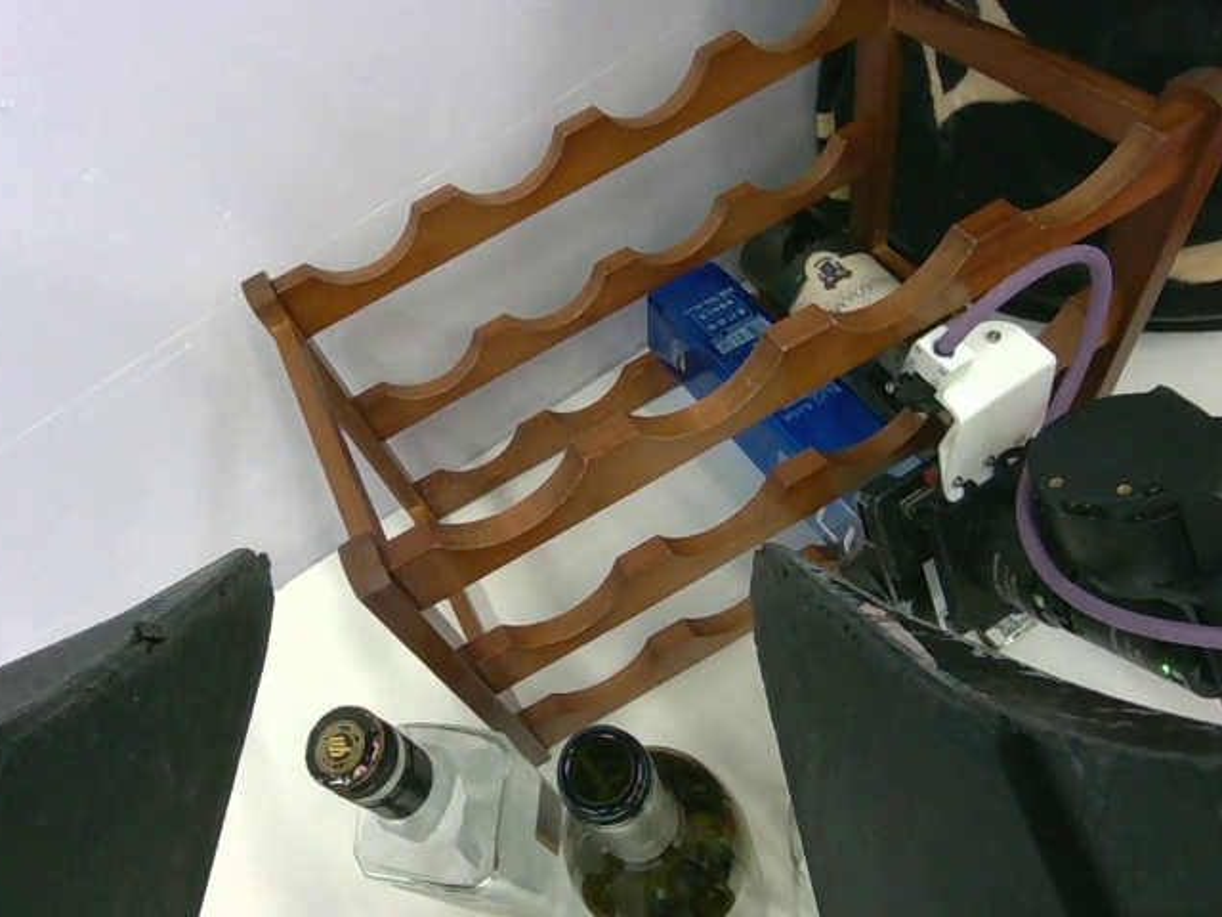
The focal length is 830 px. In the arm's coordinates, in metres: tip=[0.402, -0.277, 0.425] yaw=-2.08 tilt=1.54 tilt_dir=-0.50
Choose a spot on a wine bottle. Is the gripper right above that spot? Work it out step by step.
Wine bottle: at (655, 831)
Spot straight below the gripper: (630, 765)
Error right in the image ≈ 0.000 m
Error up in the image ≈ -0.009 m
Image right, in the arm's axes = (cos(yaw), sin(yaw)) = (cos(-2.08), sin(-2.08)) = (-0.487, -0.873)
Image up, in the arm's axes = (-sin(yaw), cos(yaw)) = (0.873, -0.487)
Move = error right × image right + error up × image up = 0.000 × (-0.487, -0.873) + (-0.009) × (0.873, -0.487) = (-0.008, 0.004) m
Target = tip + move = (0.402, -0.277) + (-0.008, 0.004) = (0.394, -0.273) m
Length of the move = √((-0.008)² + 0.004²) = 0.009 m
Lined up (within 0.02 m)? 0.009 < 0.02, so yes
